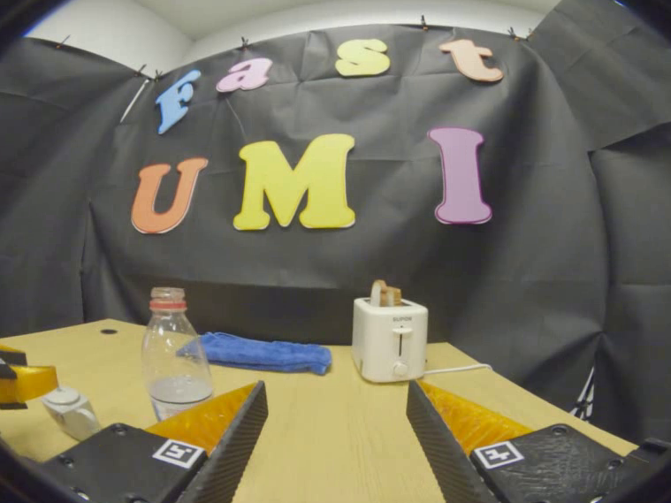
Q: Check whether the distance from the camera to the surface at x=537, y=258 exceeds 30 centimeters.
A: Yes
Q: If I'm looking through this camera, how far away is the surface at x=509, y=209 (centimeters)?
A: 63.1 centimeters
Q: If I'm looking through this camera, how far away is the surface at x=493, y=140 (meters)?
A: 0.656 meters
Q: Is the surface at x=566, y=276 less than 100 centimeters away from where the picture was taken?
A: Yes
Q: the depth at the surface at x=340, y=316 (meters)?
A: 0.702 meters
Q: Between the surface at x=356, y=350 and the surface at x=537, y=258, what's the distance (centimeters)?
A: 53.3 centimeters
